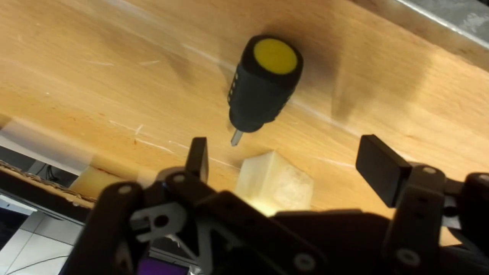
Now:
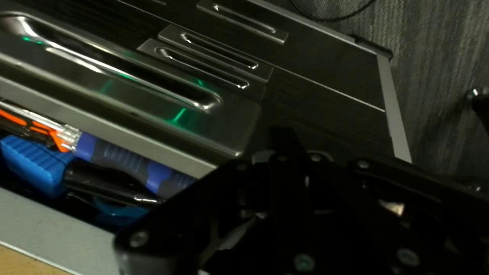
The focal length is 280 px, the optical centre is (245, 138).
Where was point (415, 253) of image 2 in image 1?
on the gripper
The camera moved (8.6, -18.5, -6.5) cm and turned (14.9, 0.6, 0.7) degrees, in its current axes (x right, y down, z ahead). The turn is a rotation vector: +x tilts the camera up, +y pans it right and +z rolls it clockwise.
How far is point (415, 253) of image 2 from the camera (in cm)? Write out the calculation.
In image 1: it moves with the camera, so can't triangulate
Depth ≈ 7.0 cm
